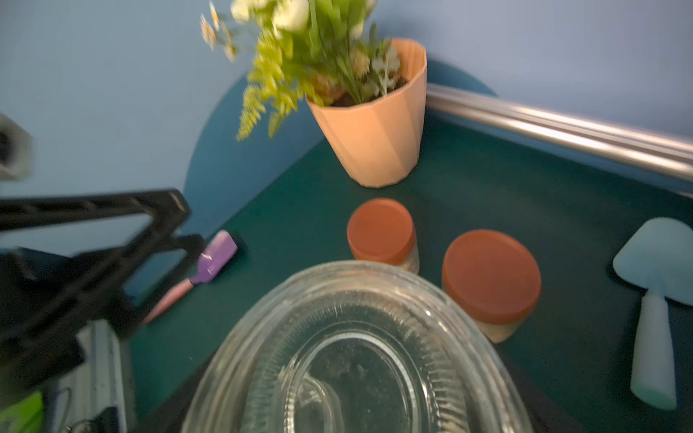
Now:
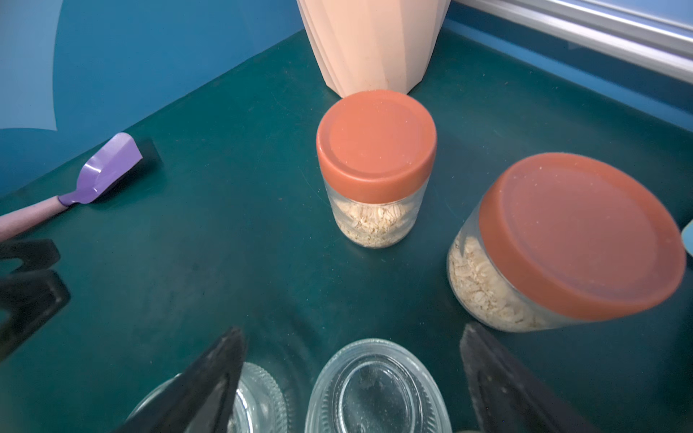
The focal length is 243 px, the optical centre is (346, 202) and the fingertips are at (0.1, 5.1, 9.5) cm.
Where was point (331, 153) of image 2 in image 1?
[355, 243]
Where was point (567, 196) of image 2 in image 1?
[482, 257]
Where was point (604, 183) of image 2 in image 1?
[502, 247]
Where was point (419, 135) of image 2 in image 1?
[403, 227]
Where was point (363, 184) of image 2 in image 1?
[375, 259]
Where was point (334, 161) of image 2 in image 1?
[357, 248]
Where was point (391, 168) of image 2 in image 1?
[389, 249]
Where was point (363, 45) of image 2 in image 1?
[369, 159]
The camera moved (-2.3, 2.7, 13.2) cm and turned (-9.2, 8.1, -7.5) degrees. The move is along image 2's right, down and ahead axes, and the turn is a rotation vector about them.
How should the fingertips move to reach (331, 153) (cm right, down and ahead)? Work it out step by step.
Match in image 1: (355, 243)
Lens distortion: small, but non-square pixels can throw off triangulation
Depth by eye ≈ 15.6 cm
Right of the camera ≈ -1.0 cm
Down from the camera ≈ -2.9 cm
Offset = (right, down, depth) - fingertips = (-1.0, -2.9, 15.6) - (0.1, 5.1, 9.5) = (-1.1, -8.0, 6.1) cm
Would the fingertips close on that exact spot? no
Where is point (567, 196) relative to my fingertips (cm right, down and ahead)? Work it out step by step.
Match in image 1: (482, 257)
Lens distortion: small
With the camera's turn undone = (482, 257) rotated by (9.2, -8.1, 7.5) degrees = (432, 229)
Parallax in x = 432 - 567 = -135 px
Pixels from centre = 432 - 346 = 86 px
Depth = (focal length × move right - pixels from centre × move ahead) / parallax = (243 × (-2.3) - 86 × 13.2) / (-135) = (-558.9 - 1135.2) / (-135) = -1694.1 / (-135) = 12.5 cm
Right of the camera = (x - centre x) × depth / focal length = (567 - 346) × 12.5 / 243 = 11.4 cm
Down from the camera = (y - centre y) × depth / focal length = (196 - 202) × 12.5 / 243 = -0.3 cm
Offset = (right, down, depth) - fingertips = (11.4, -0.3, 12.5) - (0.1, 5.1, 9.5) = (11.3, -5.4, 3.0) cm
Would the fingertips close on that exact spot? no
